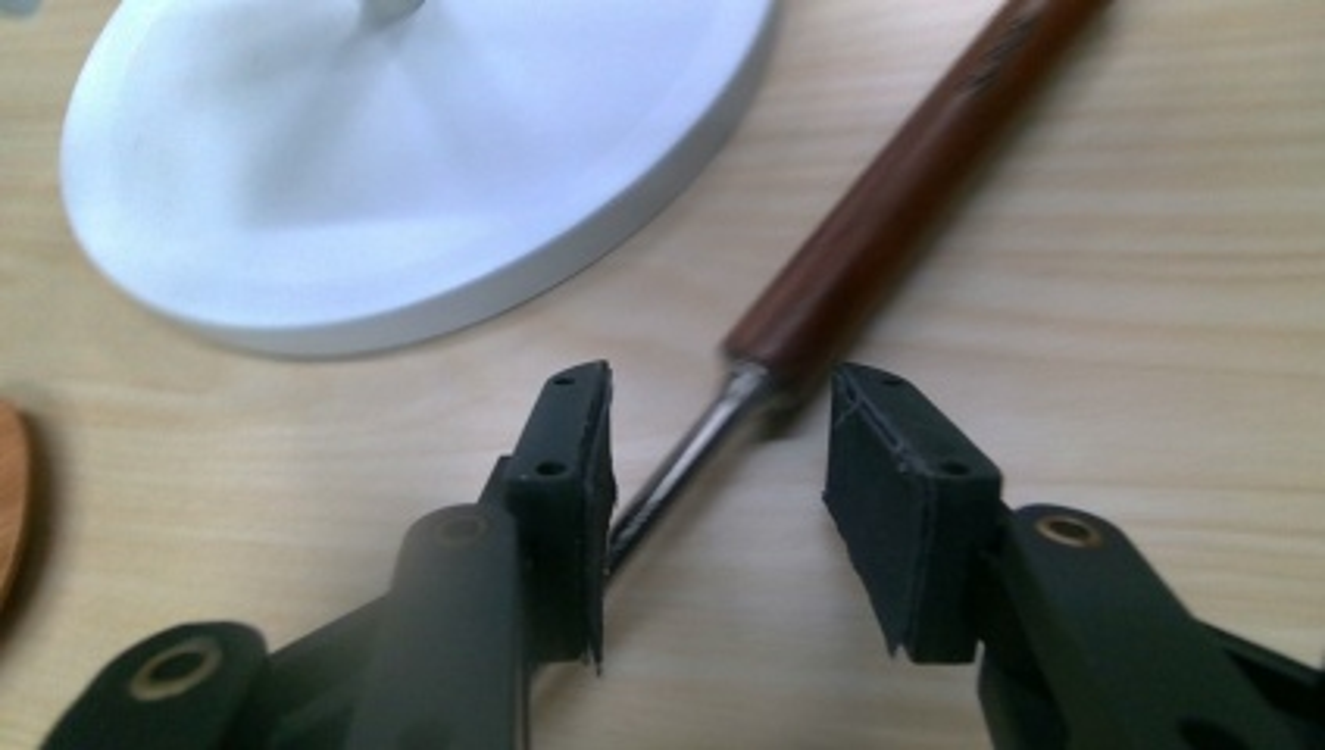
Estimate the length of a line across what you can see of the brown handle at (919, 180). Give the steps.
Real span: about 1.5 cm
Edges: (884, 151), (944, 201)
Apparent span = sqrt((944 - 884)^2 + (201 - 151)^2) = 78 px
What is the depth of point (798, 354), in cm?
11.7
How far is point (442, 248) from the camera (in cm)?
14.3
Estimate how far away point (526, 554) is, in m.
0.071
